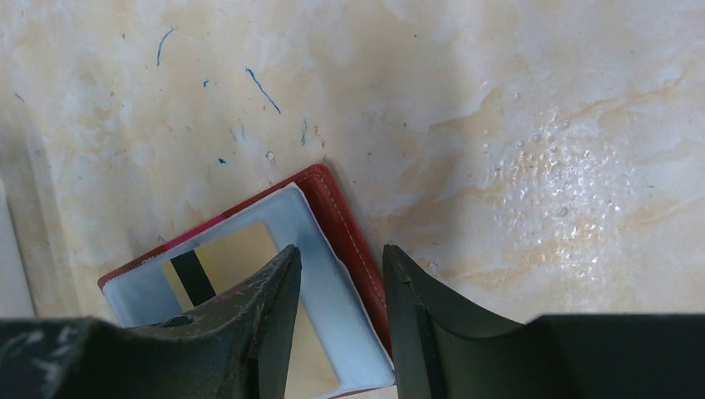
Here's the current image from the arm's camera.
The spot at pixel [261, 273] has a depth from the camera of 11cm.
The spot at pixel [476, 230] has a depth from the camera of 14cm.
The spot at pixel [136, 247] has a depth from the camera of 20cm.
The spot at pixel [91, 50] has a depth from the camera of 18cm.
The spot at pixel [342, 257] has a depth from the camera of 16cm.
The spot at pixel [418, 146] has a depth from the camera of 14cm.
